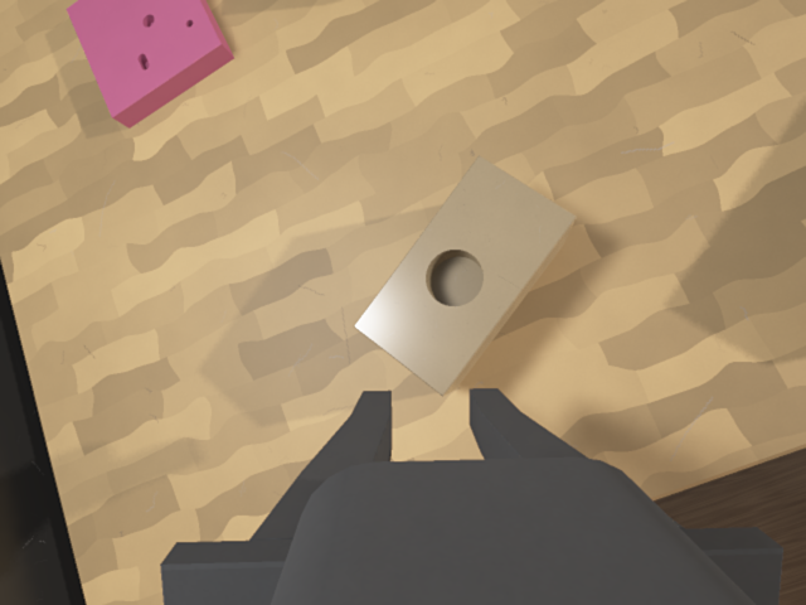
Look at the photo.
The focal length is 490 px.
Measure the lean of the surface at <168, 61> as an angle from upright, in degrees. 90
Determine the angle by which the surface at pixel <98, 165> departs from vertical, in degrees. 90
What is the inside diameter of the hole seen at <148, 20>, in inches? 0.3
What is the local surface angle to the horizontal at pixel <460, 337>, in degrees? 0
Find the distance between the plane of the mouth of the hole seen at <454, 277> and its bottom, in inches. 0.6
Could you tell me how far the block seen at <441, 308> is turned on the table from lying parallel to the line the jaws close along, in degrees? 52
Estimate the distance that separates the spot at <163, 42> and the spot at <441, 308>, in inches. 8.8
